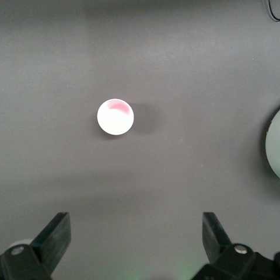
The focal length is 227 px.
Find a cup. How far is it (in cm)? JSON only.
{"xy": [115, 117], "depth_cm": 51.8}
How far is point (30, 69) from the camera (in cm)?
53.9
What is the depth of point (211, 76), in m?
0.555
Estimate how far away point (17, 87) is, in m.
0.546
